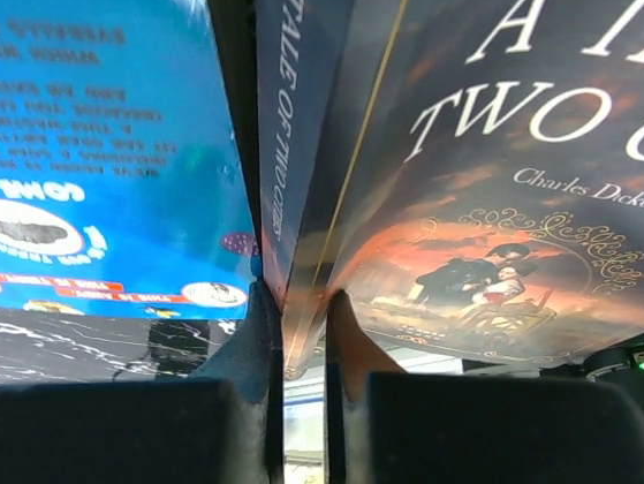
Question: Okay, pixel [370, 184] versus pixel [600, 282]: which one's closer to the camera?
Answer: Closer: pixel [370, 184]

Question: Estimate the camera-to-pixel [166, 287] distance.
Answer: It's 151mm away.

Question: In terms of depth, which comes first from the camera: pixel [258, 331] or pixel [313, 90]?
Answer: It looks like pixel [313, 90] is nearer.

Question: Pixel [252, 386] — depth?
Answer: That's 74mm.

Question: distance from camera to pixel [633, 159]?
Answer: Pixel [633, 159] sits about 76mm away.

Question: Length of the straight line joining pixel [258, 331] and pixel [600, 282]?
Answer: About 91mm.

